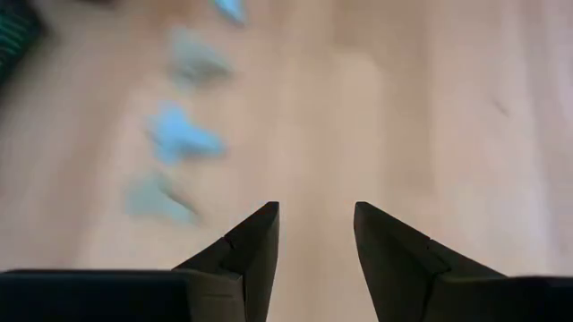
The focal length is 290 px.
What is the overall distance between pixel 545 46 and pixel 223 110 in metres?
0.33

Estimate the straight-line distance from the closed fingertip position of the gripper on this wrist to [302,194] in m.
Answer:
0.14

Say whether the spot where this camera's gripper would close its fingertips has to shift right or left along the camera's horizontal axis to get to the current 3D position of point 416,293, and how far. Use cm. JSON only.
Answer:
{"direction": "right", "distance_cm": 1.8}

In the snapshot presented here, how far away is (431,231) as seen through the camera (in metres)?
0.24

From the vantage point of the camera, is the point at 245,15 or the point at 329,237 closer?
the point at 329,237

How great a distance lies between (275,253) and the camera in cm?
9.3

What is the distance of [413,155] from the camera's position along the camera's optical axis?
257mm

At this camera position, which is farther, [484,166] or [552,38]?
[552,38]

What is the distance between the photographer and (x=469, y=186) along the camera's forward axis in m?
0.25

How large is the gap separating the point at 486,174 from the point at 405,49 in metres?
0.14

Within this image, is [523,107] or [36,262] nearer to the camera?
[36,262]

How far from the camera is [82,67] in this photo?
0.898ft

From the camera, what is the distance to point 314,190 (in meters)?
0.25

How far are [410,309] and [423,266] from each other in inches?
0.49

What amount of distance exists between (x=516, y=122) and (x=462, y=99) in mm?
53

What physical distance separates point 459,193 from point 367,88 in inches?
4.86

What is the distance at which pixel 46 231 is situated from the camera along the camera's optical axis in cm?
23.4

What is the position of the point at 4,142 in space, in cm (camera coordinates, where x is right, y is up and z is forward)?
(-25.1, 1.9, 25.3)

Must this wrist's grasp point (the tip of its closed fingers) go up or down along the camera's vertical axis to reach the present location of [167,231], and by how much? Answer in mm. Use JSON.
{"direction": "down", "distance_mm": 36}

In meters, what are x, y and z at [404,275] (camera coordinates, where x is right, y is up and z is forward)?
(0.027, -0.026, 0.068)

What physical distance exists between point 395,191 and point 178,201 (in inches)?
7.24

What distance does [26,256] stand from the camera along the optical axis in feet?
0.75

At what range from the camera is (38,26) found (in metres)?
0.26

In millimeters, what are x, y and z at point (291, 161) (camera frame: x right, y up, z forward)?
(2, 2, 253)

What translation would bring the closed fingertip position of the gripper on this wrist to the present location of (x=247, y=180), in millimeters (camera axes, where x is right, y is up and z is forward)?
(-46, 5, 139)
